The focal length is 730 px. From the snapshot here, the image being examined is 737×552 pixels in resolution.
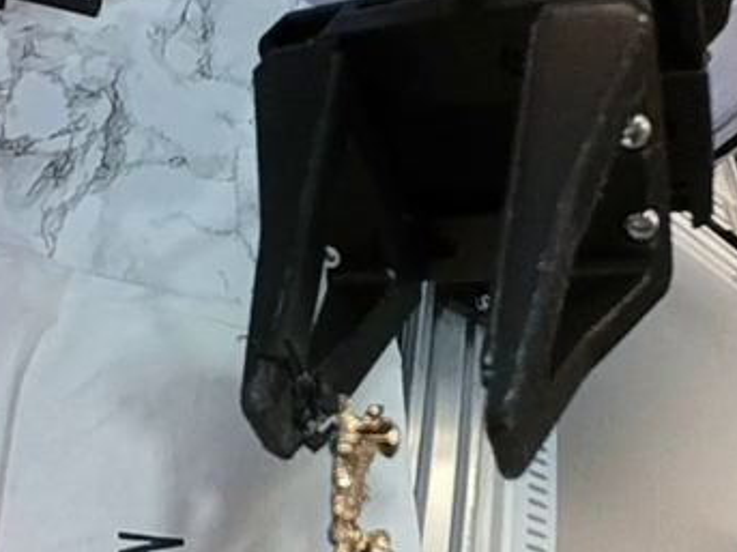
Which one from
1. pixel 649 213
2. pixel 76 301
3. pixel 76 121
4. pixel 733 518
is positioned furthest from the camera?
pixel 733 518

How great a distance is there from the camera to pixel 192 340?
0.377 meters

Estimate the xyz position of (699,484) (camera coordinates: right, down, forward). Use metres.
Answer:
(0.289, 0.186, 0.584)

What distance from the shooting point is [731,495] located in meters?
0.605

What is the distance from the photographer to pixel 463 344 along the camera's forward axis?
0.515 m

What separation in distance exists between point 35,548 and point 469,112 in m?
0.256

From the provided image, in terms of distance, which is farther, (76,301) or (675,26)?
(76,301)

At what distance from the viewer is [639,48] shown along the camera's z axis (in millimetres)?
115

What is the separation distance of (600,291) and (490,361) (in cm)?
5.0

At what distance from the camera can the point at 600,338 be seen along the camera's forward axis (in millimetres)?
128

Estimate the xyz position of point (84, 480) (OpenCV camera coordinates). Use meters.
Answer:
(-0.127, 0.094, 0.306)

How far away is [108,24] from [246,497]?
0.329 meters

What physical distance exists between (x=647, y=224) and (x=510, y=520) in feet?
1.180

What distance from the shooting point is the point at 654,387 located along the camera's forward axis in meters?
0.619

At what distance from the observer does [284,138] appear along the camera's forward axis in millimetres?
135

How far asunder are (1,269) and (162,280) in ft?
0.292

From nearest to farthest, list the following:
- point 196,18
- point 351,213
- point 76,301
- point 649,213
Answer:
point 649,213
point 351,213
point 76,301
point 196,18

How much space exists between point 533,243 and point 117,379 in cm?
28.3

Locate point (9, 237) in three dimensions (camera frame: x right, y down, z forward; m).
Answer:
(-0.185, -0.018, 0.347)

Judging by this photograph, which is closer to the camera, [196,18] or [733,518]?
[196,18]

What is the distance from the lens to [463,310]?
0.533 m

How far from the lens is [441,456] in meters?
0.451

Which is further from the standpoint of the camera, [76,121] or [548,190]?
[76,121]
